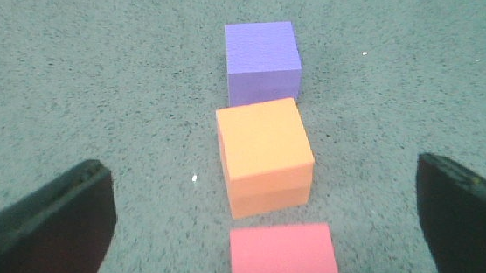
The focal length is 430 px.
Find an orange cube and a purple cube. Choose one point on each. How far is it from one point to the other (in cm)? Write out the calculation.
Orange cube: at (266, 150), depth ≈ 29.1 cm
Purple cube: at (264, 65), depth ≈ 34.7 cm
Offset in the image plane ≈ 6.1 cm
Depth offset = 34.7 − 29.1 = 5.6 cm
Distance = √(offset in the image plane² + depth offset²) = √(6.1² + 5.6²) = 8.3 cm
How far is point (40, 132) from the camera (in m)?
0.369
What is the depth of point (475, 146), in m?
0.378
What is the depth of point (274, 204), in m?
0.319
